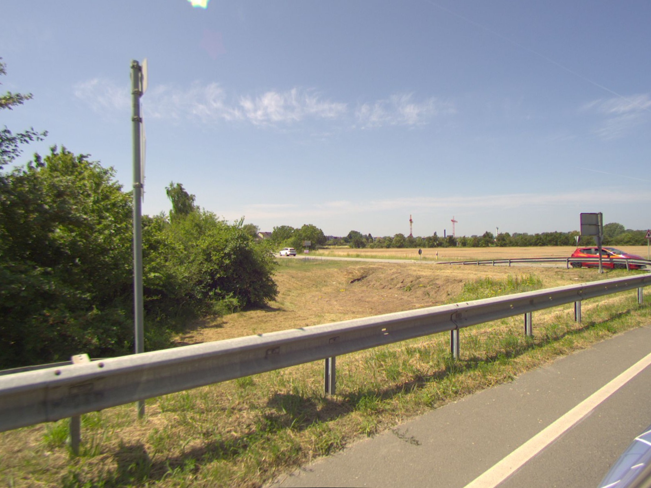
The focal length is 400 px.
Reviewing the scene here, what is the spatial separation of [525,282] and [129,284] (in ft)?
68.7

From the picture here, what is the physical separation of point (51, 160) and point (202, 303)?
49.7 feet

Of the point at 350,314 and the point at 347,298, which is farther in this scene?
the point at 347,298

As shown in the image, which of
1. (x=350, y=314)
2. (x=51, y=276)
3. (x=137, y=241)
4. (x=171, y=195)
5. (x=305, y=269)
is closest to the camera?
(x=51, y=276)

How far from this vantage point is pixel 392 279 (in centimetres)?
3151

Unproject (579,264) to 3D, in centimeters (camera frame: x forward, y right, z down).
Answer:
(2627, 1648, 126)

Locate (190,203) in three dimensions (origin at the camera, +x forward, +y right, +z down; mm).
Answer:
(51442, -17197, -5038)

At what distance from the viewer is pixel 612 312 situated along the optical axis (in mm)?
8281

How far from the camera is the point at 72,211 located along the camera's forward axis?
872cm

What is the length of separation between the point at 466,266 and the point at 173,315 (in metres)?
24.2

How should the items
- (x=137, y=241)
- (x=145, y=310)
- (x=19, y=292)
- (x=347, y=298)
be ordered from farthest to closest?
(x=347, y=298) → (x=145, y=310) → (x=137, y=241) → (x=19, y=292)

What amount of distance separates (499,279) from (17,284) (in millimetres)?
24091

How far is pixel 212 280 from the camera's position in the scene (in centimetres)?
1470

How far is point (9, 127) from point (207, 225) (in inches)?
358

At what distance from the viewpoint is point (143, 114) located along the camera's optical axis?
132 inches

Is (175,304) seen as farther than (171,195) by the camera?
No

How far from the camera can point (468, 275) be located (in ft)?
91.4

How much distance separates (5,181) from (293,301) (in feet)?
66.0

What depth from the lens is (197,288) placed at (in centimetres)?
1422

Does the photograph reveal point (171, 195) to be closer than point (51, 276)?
No

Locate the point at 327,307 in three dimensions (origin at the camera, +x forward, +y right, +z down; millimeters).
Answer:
(25210, 113, 3793)

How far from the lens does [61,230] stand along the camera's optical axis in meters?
9.13

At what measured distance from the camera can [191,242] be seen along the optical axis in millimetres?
14669
